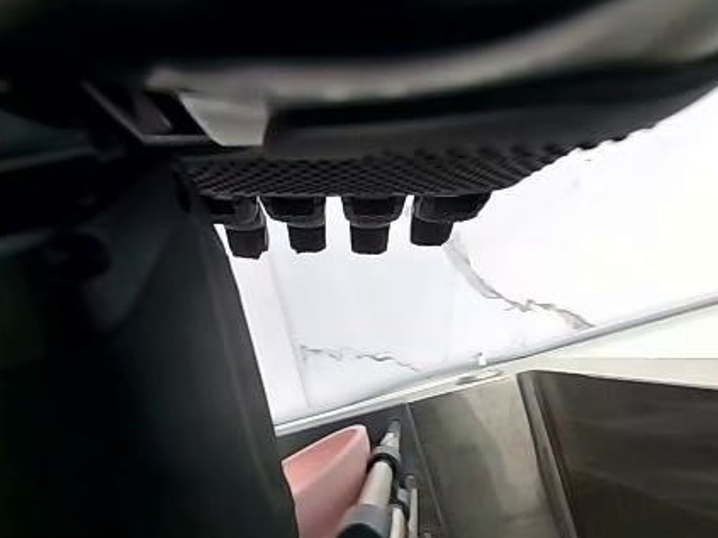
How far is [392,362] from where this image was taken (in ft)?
1.443

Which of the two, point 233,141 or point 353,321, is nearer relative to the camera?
point 233,141

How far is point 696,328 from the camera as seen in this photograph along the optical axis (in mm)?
407

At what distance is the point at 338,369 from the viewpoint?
17.50 inches

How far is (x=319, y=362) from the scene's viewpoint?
447mm

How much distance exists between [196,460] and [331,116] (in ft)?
0.134

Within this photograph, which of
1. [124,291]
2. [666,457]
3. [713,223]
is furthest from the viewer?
[713,223]

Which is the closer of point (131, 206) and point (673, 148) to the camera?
point (131, 206)

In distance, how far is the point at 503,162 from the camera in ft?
0.243

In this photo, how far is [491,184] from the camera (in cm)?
8.5

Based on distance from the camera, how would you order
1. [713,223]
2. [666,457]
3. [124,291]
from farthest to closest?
[713,223] > [666,457] > [124,291]

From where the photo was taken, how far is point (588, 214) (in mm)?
441

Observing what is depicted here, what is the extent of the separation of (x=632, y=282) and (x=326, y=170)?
41.9cm

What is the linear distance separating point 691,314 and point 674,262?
0.144 ft

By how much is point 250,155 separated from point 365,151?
15 mm

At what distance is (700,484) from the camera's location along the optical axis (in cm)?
13.6

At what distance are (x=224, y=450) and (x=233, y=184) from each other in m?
0.040

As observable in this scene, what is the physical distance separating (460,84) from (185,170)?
33mm

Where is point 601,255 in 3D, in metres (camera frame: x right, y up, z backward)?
(0.198, 0.010, -0.435)

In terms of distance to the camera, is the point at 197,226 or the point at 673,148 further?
the point at 673,148

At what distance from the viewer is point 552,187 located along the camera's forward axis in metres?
0.448

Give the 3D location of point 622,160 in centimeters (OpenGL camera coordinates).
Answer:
(21.5, 8.7, -44.5)

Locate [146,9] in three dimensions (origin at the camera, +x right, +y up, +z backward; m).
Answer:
(-0.018, 0.022, -0.047)
